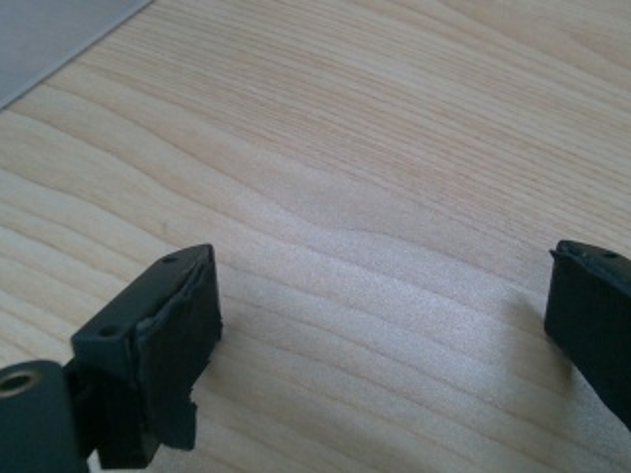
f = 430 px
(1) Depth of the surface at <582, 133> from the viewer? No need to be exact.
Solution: 13 cm.
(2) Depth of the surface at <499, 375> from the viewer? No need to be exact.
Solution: 9 cm.
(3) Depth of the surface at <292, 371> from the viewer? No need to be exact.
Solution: 10 cm.
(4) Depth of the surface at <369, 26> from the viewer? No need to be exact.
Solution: 16 cm.
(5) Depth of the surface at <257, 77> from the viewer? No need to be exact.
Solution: 15 cm.
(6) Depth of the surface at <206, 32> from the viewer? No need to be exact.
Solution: 16 cm.
